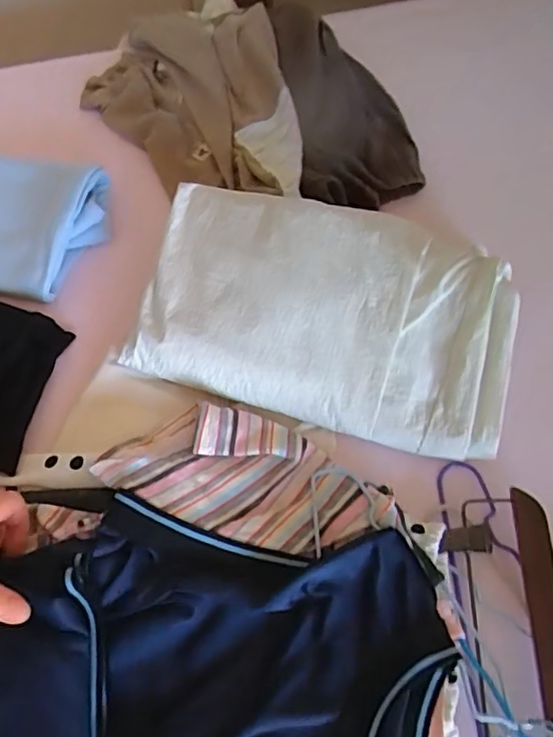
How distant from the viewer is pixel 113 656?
1.336 feet

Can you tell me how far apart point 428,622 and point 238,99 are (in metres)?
0.59

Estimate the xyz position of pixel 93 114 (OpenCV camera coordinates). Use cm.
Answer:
(-22.3, -30.9, 68.8)

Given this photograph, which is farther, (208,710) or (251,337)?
(251,337)

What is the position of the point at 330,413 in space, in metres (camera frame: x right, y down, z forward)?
(0.047, 0.039, 0.492)

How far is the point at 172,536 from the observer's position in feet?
1.44

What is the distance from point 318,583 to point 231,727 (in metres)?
0.11

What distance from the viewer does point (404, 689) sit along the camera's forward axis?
0.39m

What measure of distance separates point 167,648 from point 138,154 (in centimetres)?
52.3

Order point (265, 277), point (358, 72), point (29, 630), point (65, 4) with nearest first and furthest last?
point (29, 630) → point (265, 277) → point (358, 72) → point (65, 4)

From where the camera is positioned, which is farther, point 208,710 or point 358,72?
point 358,72

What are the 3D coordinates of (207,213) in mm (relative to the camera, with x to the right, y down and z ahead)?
(-65, -147, 534)

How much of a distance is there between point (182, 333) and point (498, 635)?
0.34 m

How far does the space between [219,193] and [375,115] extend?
0.758 ft

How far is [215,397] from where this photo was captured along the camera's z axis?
512 mm

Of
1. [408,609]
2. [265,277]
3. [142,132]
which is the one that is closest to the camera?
[408,609]

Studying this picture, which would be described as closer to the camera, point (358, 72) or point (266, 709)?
point (266, 709)

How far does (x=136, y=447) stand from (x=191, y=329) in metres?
0.11

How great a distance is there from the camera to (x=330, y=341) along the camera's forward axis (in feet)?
1.61

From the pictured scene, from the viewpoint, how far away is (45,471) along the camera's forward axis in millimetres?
480

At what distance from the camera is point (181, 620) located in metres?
0.42

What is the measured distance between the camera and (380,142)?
65.5cm

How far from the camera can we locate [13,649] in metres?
0.37
